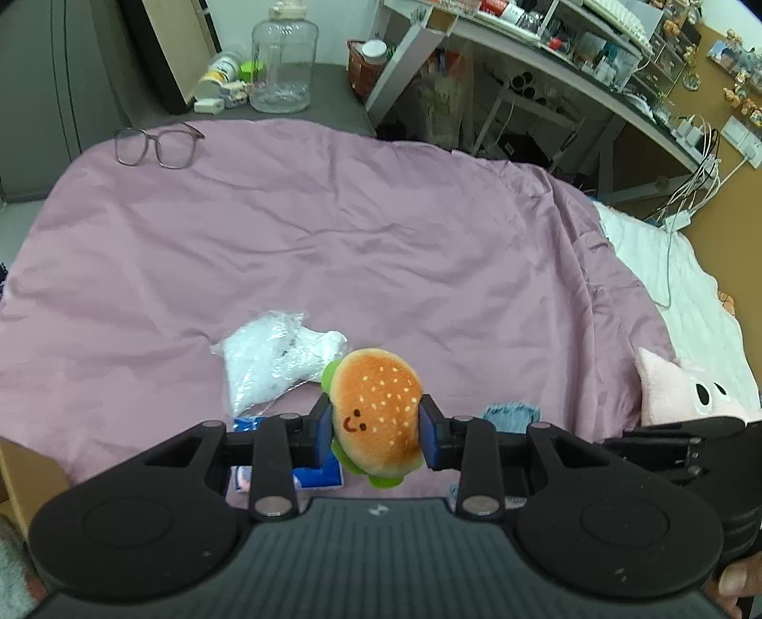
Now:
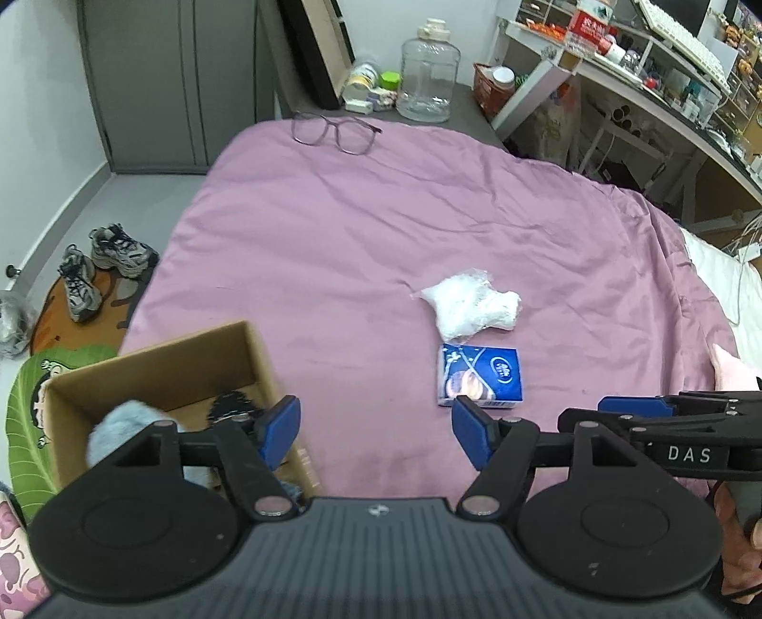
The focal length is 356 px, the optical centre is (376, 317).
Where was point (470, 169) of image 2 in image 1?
[312, 164]
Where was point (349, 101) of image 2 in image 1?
[199, 102]
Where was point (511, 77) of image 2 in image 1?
[382, 50]
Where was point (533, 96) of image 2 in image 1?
[404, 67]
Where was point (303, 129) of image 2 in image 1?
[127, 148]
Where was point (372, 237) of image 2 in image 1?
[170, 277]
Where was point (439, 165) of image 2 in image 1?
[272, 166]
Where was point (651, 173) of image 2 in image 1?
[560, 143]
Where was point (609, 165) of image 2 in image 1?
[511, 138]
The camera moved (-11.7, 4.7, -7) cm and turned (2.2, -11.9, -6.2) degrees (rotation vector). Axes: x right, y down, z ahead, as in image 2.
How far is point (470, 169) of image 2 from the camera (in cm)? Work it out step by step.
Match in image 1: (312, 164)
Lens distortion: too large to triangulate
Depth ≈ 50.1 cm
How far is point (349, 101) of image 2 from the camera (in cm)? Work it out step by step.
Match in image 1: (199, 102)
Lens distortion: too large to triangulate
Depth ≈ 65.7 cm
